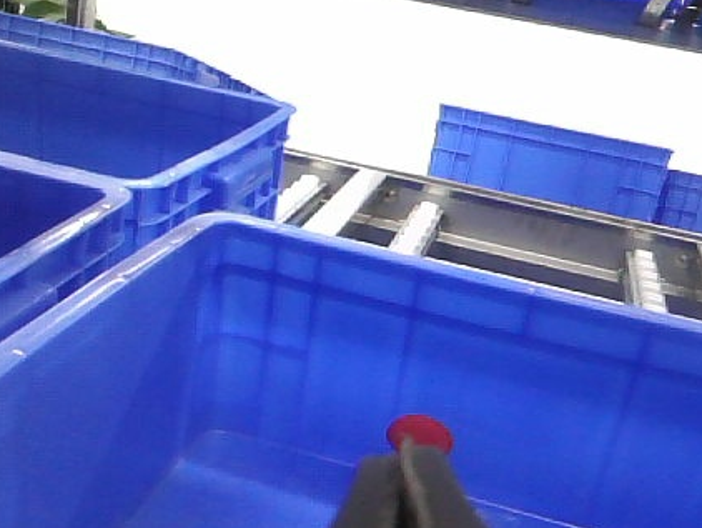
Check whether the distance from the camera to pixel [677, 495] exceeds 1200 mm. (yes/no)
No
Check whether the distance from the camera to pixel [326, 425] exceeds 300 mm. (yes/no)
Yes
Check whether the distance from the camera to pixel [579, 222] exceeds 2000 mm. (yes/no)
No
Check whether the distance from the camera to pixel [563, 160] exceeds 500 mm. (yes/no)
Yes
Check whether the distance from the camera to pixel [514, 397] exceeds 400 mm. (yes/no)
Yes
Check whether the distance from the camera to pixel [644, 412] exceeds 300 mm. (yes/no)
Yes
Tell me the distance between the camera and pixel [418, 220]. I need it in millimetres.
1023 mm
distance from pixel [644, 412] to pixel [563, 160]? I need it in millimetres.
770 mm
